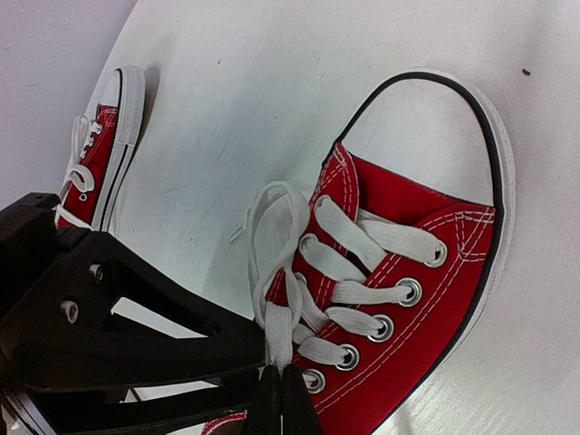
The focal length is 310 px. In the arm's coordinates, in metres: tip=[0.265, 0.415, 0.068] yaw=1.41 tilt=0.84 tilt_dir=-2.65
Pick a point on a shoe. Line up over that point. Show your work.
Shoe: at (103, 140)
Spot straight below the gripper: (313, 362)
Gap right in the picture ~ -0.237 m
Gap up in the picture ~ 0.159 m
Picture right, in the arm's axes = (cos(yaw), sin(yaw)) = (cos(1.41), sin(1.41)) = (0.160, 0.987)
Picture up, in the arm's axes = (-sin(yaw), cos(yaw)) = (-0.987, 0.160)
Move = gap right * picture right + gap up * picture up = -0.237 * (0.160, 0.987) + 0.159 * (-0.987, 0.160) = (-0.195, -0.208) m
Target = tip + move = (0.265, 0.415) + (-0.195, -0.208) = (0.070, 0.207) m
Length of the move = sqrt((-0.195)**2 + (-0.208)**2) = 0.285 m
Lined up already (within 0.02 m)? 0.285 >= 0.02, so no
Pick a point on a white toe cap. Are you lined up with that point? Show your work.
White toe cap: at (418, 130)
Spot straight below the gripper: (313, 362)
Gap right in the picture ~ 0.042 m
Gap up in the picture ~ 0.082 m
Picture right, in the arm's axes = (cos(yaw), sin(yaw)) = (cos(1.41), sin(1.41)) = (0.160, 0.987)
Picture up, in the arm's axes = (-sin(yaw), cos(yaw)) = (-0.987, 0.160)
Move = gap right * picture right + gap up * picture up = 0.042 * (0.160, 0.987) + 0.082 * (-0.987, 0.160) = (-0.074, 0.055) m
Target = tip + move = (0.265, 0.415) + (-0.074, 0.055) = (0.191, 0.470) m
Length of the move = sqrt((-0.074)**2 + 0.055**2) = 0.092 m
Lined up (within 0.02 m)? 0.092 >= 0.02, so no
